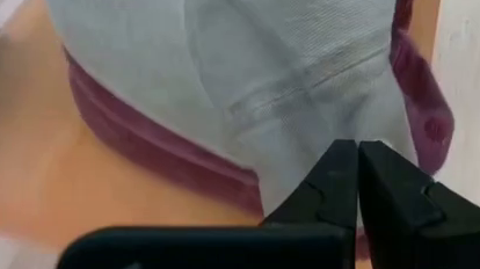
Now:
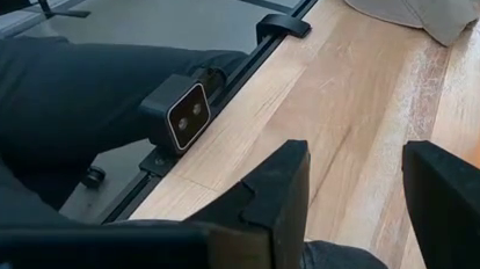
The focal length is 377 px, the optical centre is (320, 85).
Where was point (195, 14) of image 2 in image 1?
out of view
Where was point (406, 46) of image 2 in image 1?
out of view
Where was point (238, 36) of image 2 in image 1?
out of view
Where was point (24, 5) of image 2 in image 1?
out of view
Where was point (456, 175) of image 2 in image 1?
on the gripper
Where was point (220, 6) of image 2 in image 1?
out of view
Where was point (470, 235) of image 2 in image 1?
on the gripper
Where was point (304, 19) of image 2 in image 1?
out of view
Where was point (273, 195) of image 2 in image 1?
on the gripper
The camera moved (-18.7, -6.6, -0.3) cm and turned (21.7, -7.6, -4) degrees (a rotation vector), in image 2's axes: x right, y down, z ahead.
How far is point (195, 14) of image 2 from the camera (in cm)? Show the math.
Same point in image 1: out of view, so can't triangulate
Depth by eye ≈ 205.0 cm
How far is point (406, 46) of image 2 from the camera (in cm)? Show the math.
Same point in image 1: out of view, so can't triangulate
Depth by eye ≈ 44.8 cm
